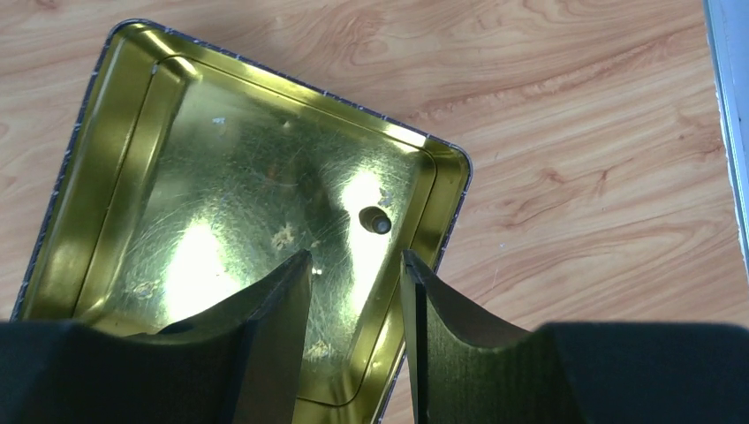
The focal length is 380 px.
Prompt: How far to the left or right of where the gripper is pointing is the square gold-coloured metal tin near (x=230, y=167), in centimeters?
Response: 7.4 centimeters to the left

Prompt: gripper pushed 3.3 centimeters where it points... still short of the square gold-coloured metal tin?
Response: Yes

